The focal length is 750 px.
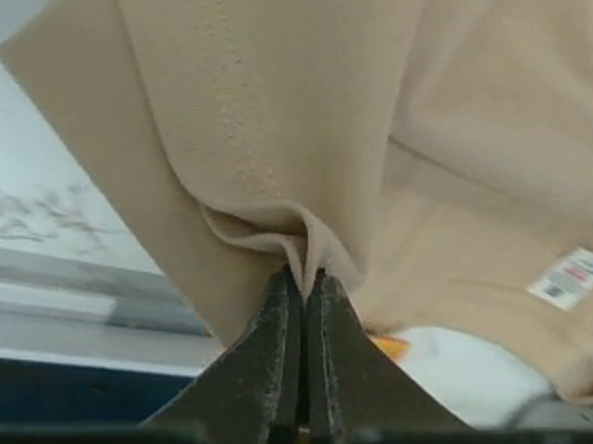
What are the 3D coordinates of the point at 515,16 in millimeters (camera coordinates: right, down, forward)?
(76, -71, 254)

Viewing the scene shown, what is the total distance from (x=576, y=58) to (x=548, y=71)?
11 mm

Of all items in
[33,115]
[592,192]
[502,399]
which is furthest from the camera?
[502,399]

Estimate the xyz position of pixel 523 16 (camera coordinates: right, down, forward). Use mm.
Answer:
(79, -71, 255)

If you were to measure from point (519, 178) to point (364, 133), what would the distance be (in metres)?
0.121

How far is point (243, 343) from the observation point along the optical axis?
0.110 meters

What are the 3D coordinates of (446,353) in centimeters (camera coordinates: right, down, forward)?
(7.2, 6.2, 35.7)

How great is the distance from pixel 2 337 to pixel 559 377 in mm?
274

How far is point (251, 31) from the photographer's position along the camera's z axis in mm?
197

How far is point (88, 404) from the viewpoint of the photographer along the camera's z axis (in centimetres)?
27.5

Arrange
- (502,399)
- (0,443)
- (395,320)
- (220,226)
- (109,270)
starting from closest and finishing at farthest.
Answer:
(0,443) → (220,226) → (109,270) → (395,320) → (502,399)

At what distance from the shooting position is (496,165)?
0.282 m

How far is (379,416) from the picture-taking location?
0.276 feet

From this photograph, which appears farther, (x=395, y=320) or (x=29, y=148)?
(x=395, y=320)

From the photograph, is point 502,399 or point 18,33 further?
point 502,399

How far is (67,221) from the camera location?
26.0cm

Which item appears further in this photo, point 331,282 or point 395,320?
point 395,320

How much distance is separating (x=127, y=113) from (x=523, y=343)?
243 mm

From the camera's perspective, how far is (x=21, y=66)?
0.205 meters

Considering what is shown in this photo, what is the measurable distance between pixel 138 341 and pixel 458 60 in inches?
5.87

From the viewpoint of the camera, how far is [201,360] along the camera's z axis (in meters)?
0.271

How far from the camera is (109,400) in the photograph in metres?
0.277

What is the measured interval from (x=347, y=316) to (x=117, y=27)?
0.385ft
